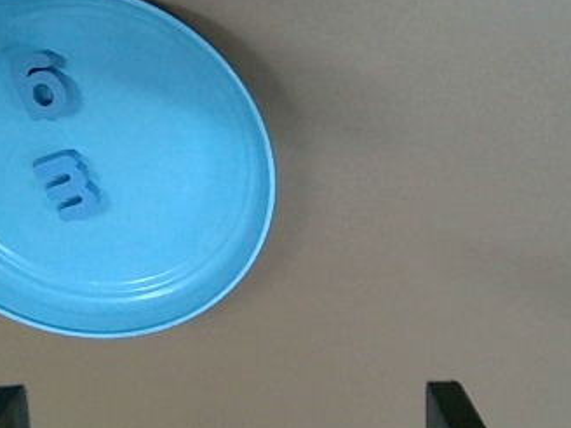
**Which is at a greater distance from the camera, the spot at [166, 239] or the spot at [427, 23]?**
spot at [166, 239]

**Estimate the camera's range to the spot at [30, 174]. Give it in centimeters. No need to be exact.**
35

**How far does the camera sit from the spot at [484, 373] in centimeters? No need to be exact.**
42

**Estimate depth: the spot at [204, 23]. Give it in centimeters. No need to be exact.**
32

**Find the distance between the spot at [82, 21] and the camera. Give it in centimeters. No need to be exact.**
31

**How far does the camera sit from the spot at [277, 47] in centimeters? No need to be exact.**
32

